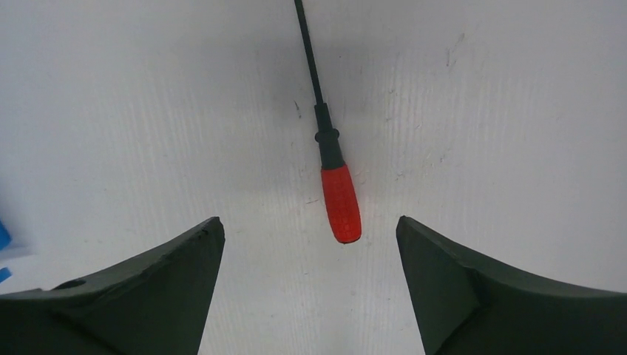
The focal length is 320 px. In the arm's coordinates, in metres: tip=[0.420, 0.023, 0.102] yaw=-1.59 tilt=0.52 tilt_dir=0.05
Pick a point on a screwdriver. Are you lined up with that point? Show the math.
Screwdriver: at (338, 188)
Going straight down, the gripper lands at: (316, 164)
Error right in the picture ≈ 0.015 m
Error up in the picture ≈ -0.011 m
Picture right, in the arm's axes = (cos(yaw), sin(yaw)) = (cos(-1.59), sin(-1.59)) = (-0.019, -1.000)
Picture up, in the arm's axes = (-sin(yaw), cos(yaw)) = (1.000, -0.019)
Move = error right * picture right + error up * picture up = 0.015 * (-0.019, -1.000) + (-0.011) * (1.000, -0.019) = (-0.011, -0.015) m
Goal = tip + move = (0.420, 0.023) + (-0.011, -0.015) = (0.409, 0.008) m
Length of the move = sqrt((-0.011)^2 + (-0.015)^2) = 0.019 m
Lined up (within 0.02 m)? 0.019 < 0.02, so yes
